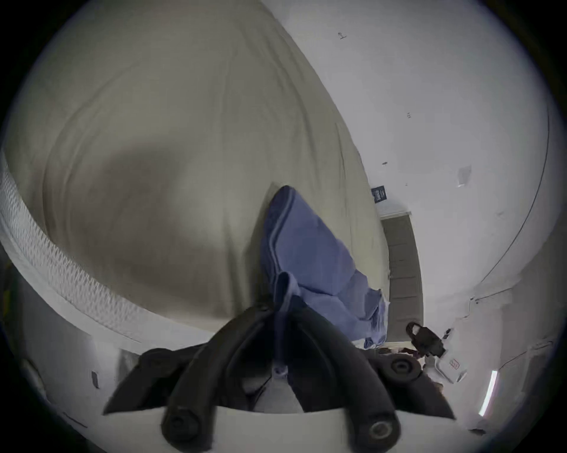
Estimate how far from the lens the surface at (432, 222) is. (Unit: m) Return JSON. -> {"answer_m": 1.42}
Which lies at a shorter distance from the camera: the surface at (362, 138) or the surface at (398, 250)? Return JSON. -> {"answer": "surface at (362, 138)"}
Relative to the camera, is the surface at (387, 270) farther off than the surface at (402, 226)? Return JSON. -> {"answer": false}
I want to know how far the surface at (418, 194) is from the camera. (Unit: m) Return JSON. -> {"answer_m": 1.22}
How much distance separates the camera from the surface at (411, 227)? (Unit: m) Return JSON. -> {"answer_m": 1.25}
